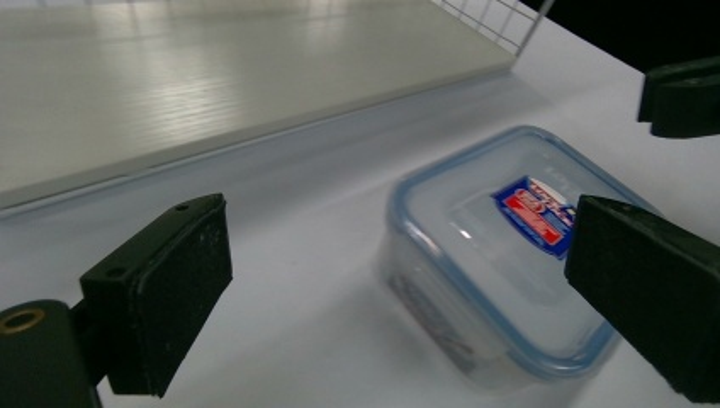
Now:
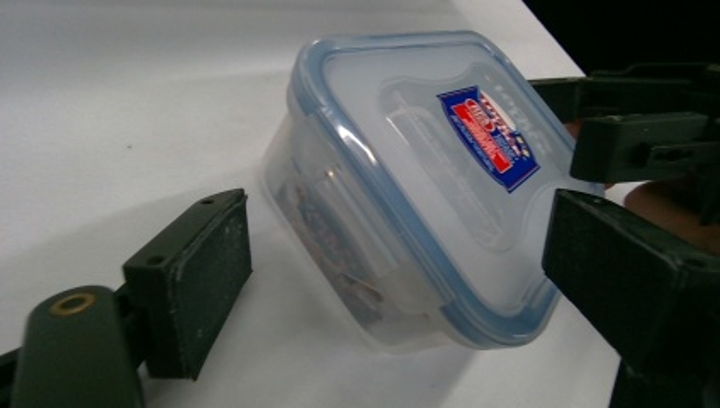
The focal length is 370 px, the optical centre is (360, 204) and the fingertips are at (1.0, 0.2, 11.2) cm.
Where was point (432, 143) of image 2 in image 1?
[487, 234]
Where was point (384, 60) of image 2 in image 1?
[451, 182]
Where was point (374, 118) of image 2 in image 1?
[442, 225]
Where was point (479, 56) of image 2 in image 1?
[531, 145]
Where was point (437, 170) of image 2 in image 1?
[493, 254]
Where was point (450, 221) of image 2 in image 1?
[506, 290]
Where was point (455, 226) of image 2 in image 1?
[511, 294]
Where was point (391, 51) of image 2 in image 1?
[453, 169]
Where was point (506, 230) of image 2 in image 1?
[557, 290]
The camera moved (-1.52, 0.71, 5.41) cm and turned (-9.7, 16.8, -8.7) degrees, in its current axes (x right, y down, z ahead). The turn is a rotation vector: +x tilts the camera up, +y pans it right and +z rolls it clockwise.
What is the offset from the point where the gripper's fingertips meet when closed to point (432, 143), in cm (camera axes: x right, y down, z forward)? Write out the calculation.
Same point in image 1: (487, 234)
Lens distortion: small
With the camera's turn undone = (487, 234) rotated by (9.7, -16.8, 8.7) degrees = (373, 181)
Shift in x = 373 - 432 = -59 px
Pixels from centre = 373 - 360 = 13 px
Depth = (focal length * move right - pixels from centre * move ahead) / shift = (370 * (-1.52) - 13 * 5.41) / (-59) = (-562.4 - 70.33) / (-59) = -632.73 / (-59) = 10.7 cm
Right of the camera = (x - centre x) * depth / focal length = (432 - 360) * 10.7 / 370 = 2.1 cm
Down from the camera = (y - centre y) * depth / focal length = (143 - 204) * 10.7 / 370 = -1.8 cm
From the fingertips = (right, down, depth) - fingertips = (2.1, -1.8, 10.7) - (1.0, 0.2, 11.2) = (1.1, -2.0, -0.5) cm
Between the fingers? no
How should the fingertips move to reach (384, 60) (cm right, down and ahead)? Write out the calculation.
Same point in image 1: (451, 182)
Lens distortion: small
With the camera's turn undone = (451, 182) rotated by (9.7, -16.8, 8.7) degrees = (349, 125)
Shift in y = 125 - 60 = 65 px
Pixels from centre = 125 - 204 = -79 px
Depth = (focal length * move down - pixels from centre * move ahead) / shift = (370 * 0.71 - (-79) * 5.41) / 65 = (262.7 - (-427.39)) / 65 = 690.09 / 65 = 10.6 cm
Right of the camera = (x - centre x) * depth / focal length = (384 - 360) * 10.6 / 370 = 0.7 cm
Down from the camera = (y - centre y) * depth / focal length = (60 - 204) * 10.6 / 370 = -4.1 cm
From the fingertips = (right, down, depth) - fingertips = (0.7, -4.1, 10.6) - (1.0, 0.2, 11.2) = (-0.3, -4.3, -0.6) cm
Between the fingers? no
